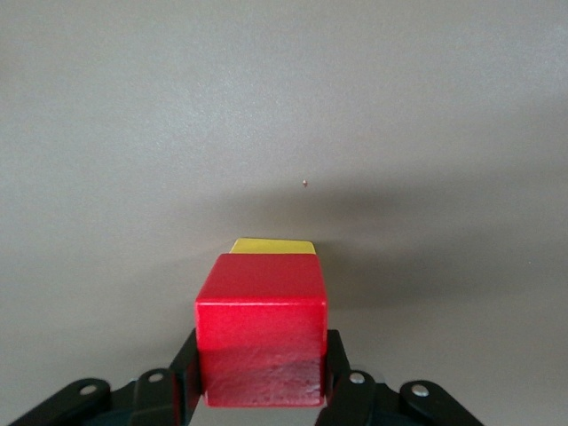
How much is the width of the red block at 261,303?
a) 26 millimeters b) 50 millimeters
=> b
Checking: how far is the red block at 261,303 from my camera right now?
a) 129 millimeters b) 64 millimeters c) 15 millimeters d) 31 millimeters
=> a
